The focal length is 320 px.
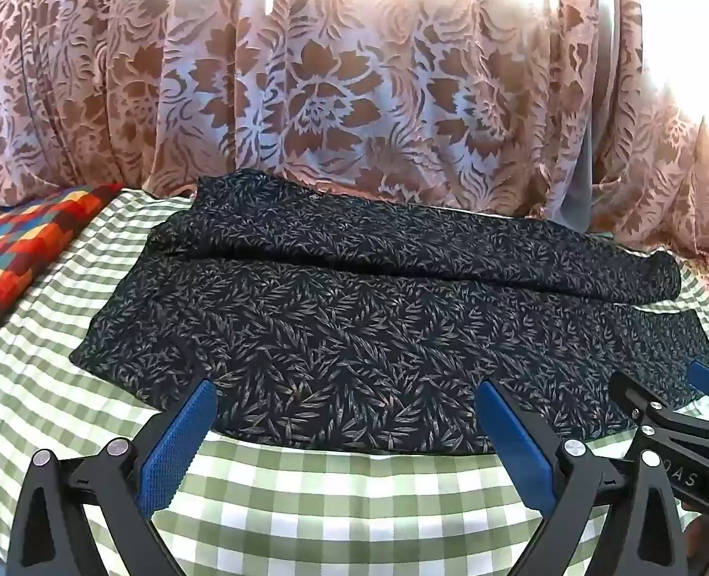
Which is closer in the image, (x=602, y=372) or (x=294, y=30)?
(x=602, y=372)

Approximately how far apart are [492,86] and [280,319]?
41.9 cm

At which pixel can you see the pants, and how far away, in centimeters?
(347, 341), 23.3 centimeters

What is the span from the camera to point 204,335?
224 millimetres

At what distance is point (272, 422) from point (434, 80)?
443 millimetres

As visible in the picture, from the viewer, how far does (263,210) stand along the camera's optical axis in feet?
1.26

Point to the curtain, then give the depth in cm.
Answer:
(327, 84), 37.2 cm

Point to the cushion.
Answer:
(4, 269)

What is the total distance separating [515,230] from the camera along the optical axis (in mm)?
405

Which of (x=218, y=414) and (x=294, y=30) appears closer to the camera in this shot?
(x=218, y=414)

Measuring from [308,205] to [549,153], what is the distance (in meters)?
0.35

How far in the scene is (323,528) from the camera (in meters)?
0.13

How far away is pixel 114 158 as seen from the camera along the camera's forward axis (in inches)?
16.82

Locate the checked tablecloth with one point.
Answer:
(322,505)

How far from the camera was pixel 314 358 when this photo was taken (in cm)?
21.8

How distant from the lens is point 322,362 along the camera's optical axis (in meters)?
0.22

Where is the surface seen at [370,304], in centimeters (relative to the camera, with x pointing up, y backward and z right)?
(-1.4, -27.3, 1.4)

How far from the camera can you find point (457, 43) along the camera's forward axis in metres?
0.31

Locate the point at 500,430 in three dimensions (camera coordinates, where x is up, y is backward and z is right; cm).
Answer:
(-4.6, -8.8, 4.8)

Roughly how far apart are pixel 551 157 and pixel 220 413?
491 millimetres

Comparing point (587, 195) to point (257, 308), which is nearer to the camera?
point (257, 308)
